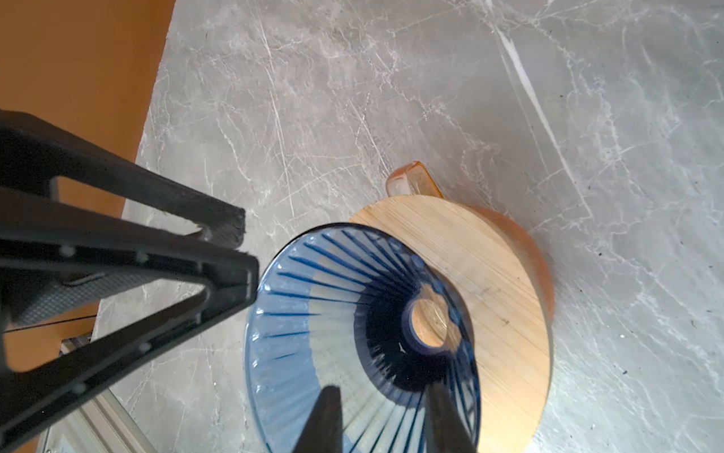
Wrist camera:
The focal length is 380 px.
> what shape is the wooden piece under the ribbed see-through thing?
It's a flat round disc.
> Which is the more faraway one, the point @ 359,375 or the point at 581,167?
The point at 581,167
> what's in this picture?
A black gripper is next to a see-through ribbed cone sitting over a round wooden disc, on a grey marbled surface.
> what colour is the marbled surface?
grey with white veins
